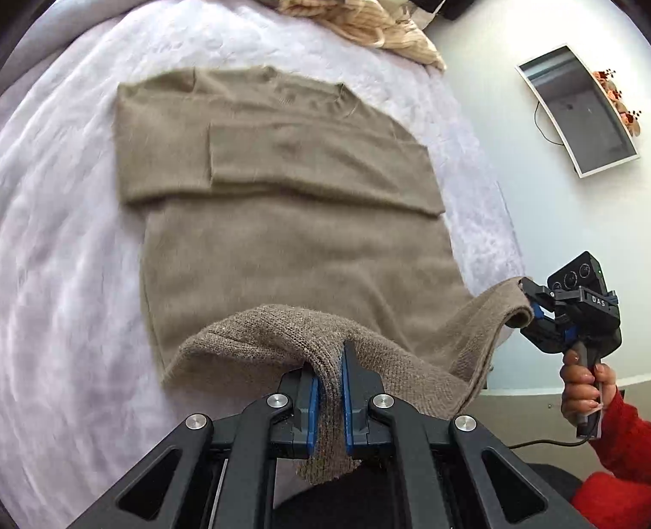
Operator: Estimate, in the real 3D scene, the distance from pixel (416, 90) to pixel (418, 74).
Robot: 134 millimeters
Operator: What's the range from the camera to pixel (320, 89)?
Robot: 356 millimeters
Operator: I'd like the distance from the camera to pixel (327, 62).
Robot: 381 millimeters
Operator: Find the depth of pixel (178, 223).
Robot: 206 millimeters
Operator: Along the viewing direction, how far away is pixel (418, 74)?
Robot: 611 millimeters
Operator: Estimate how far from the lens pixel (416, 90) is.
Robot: 556 millimeters
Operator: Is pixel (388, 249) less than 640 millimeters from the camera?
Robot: yes
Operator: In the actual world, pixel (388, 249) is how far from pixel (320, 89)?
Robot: 279 millimeters
